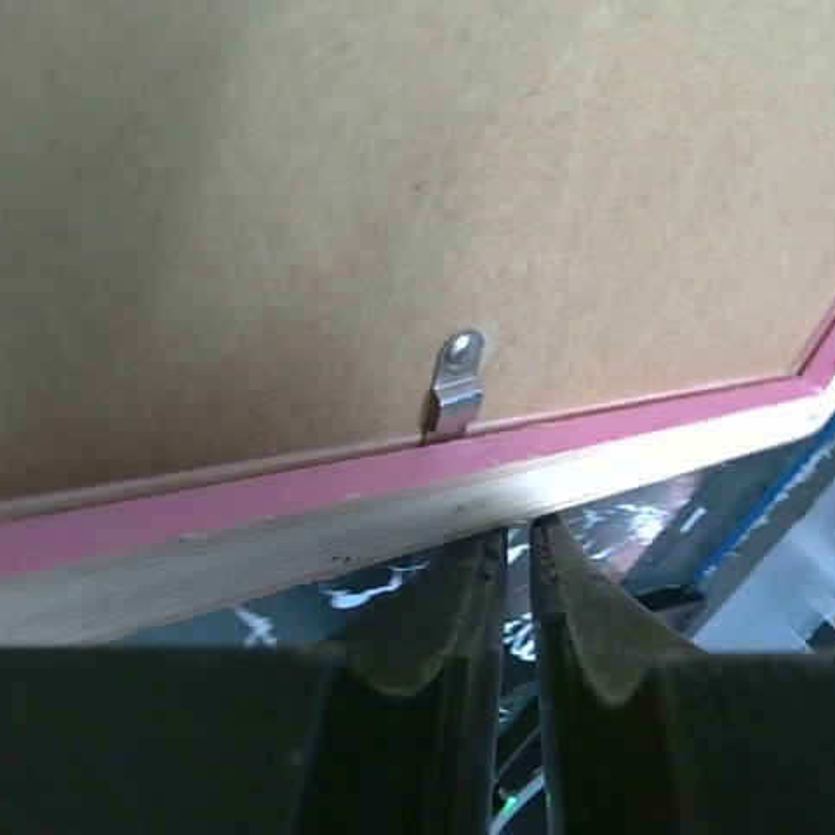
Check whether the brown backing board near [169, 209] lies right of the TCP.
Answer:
No.
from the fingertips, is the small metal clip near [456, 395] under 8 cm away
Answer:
Yes.
